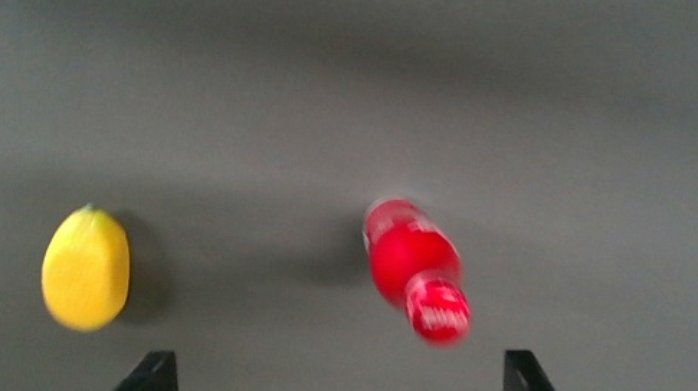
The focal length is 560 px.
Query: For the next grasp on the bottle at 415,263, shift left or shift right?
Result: Right.
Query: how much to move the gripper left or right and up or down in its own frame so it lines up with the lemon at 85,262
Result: Left by 7.0 in, down by 1.3 in.
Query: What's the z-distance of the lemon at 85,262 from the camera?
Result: 14.3 in.
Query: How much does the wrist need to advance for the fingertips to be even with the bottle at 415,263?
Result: 5.2 in.
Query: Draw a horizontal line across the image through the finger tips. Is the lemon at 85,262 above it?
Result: Yes.
